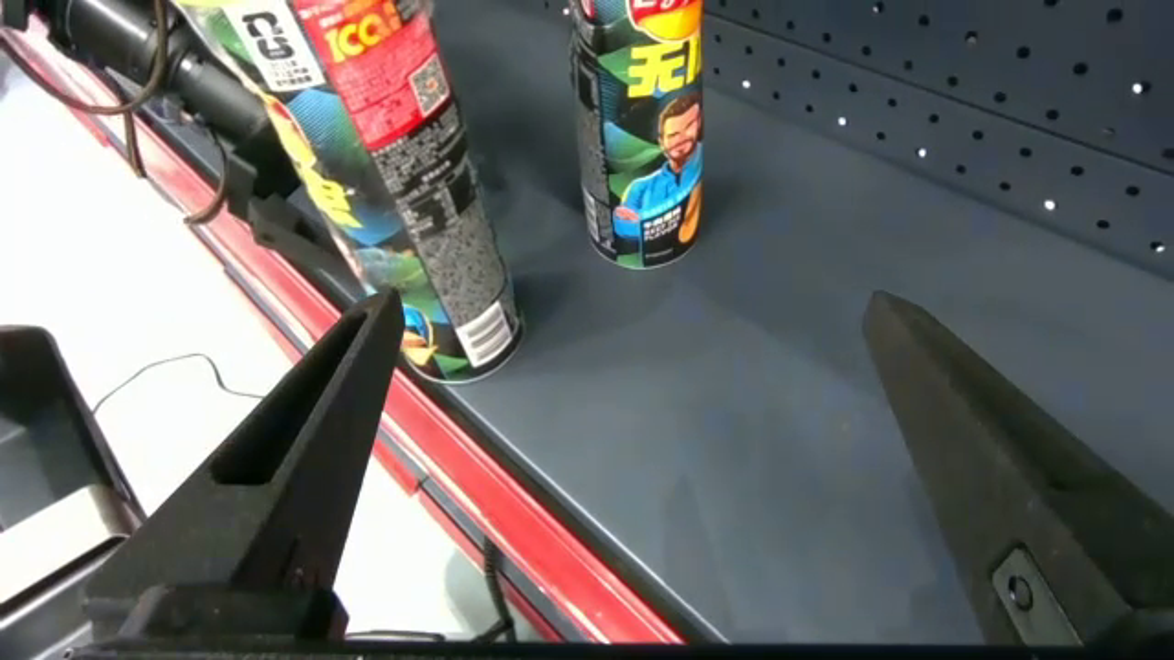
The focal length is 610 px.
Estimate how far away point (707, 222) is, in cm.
35.0
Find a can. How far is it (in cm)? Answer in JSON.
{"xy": [637, 35], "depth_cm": 24.1}
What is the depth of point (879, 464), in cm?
25.9
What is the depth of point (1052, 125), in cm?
30.2
